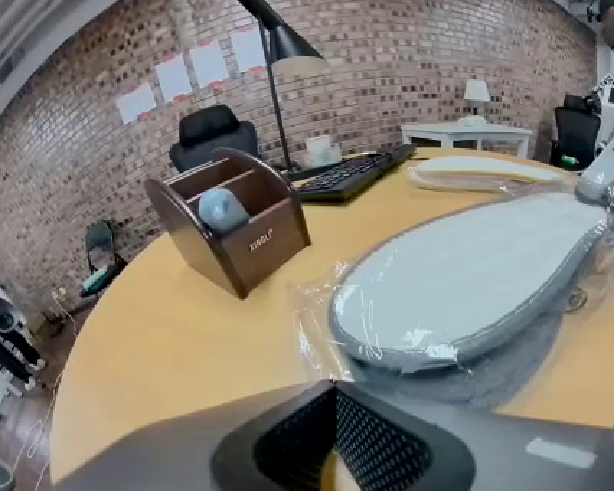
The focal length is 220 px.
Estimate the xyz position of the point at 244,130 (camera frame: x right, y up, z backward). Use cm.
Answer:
(-38.5, 70.5, -126.6)

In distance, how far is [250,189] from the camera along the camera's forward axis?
0.233 metres

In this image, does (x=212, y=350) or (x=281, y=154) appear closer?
(x=212, y=350)

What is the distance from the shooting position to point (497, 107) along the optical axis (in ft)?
4.891

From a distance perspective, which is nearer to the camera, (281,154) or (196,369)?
(196,369)

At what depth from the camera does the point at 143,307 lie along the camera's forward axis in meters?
0.235

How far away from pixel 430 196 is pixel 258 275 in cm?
26.4

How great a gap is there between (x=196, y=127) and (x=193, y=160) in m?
0.190

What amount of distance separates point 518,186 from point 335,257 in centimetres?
30.8

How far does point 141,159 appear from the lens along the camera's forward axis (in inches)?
58.30

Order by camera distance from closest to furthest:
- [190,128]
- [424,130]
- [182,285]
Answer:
[182,285] < [190,128] < [424,130]

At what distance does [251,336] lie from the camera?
6.05 inches

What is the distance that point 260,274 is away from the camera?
0.207 meters

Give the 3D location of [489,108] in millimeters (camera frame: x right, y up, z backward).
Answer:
(1642, 1367, -1499)

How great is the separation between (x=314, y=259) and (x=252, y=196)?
96 mm

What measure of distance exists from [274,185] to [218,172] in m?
0.080

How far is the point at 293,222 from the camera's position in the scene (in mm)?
230

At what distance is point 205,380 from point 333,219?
0.774ft

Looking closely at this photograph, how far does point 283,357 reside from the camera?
0.130 m

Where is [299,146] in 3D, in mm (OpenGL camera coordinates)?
(-68, 751, -1605)

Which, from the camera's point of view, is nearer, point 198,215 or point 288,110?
point 198,215

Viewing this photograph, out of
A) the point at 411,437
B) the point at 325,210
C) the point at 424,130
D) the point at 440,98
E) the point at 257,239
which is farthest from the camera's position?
the point at 440,98

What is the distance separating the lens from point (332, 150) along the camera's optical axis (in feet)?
1.963
